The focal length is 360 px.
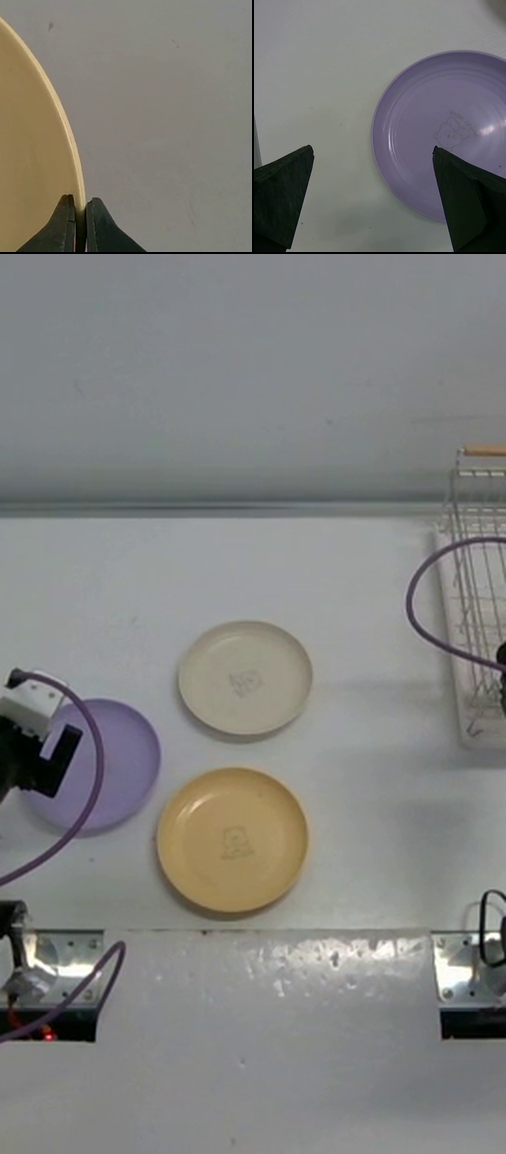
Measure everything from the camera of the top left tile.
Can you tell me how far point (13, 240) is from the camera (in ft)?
0.527

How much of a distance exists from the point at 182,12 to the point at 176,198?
152mm

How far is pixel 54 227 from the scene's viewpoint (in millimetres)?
103

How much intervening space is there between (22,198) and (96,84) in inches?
7.32

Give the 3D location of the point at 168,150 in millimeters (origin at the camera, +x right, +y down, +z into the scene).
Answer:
(36, 21, 306)

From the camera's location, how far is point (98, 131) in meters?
0.332

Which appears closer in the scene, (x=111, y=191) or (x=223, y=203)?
(x=223, y=203)

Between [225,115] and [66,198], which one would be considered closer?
[66,198]

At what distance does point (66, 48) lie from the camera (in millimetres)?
335

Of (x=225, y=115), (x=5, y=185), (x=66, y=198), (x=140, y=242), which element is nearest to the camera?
(x=66, y=198)

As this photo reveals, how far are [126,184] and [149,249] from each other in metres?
0.065

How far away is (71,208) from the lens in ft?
0.406

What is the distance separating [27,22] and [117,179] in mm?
178

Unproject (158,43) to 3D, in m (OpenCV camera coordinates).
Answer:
(0.026, -0.067, 0.299)

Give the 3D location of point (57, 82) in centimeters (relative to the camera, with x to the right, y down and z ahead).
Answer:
(-6.6, -4.2, 34.4)

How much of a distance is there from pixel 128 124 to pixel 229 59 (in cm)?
9.8

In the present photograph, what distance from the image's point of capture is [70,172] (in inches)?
5.42

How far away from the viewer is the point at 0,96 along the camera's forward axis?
15.3 centimetres

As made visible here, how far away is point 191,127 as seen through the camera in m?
0.296

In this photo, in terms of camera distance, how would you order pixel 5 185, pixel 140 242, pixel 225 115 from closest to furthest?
pixel 5 185, pixel 225 115, pixel 140 242

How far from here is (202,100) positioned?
0.291 meters

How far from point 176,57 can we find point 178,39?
1.4 cm

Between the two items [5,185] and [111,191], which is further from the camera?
[111,191]
